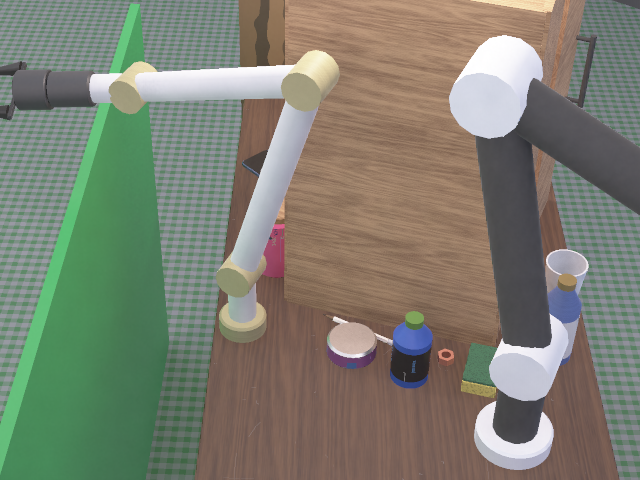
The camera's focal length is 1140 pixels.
[request] At what distance from the camera does the can seen at column 351, row 345 appear?
[reply] It's about 1.91 m away.
[request] Looking at this photo, is pixel column 63, row 28 or pixel column 255, row 76 farther from where the picture was taken?
[reply] Pixel column 63, row 28 is farther.
[request] At what distance from the camera does pixel column 333, row 356 appear?
[reply] Its depth is about 1.91 m.
[request] Pixel column 171, row 158 or pixel column 553, row 265, farther from camera?
[reply] That's pixel column 171, row 158.
[request] What distance separates pixel column 590, row 367 from the camera?
[reply] 1.93 m from the camera.
[request] Let me know whether the sponge seen at column 479, row 371 is farther from the camera than 3.1 m.
[reply] Nope
[request] is the camera less than 3 m away from the bottle seen at column 411, row 352
[reply] Yep
[request] Please compute the straight-line distance between the bottle seen at column 411, row 352 and the can seen at column 351, row 345.
[reply] Just about 0.12 m.
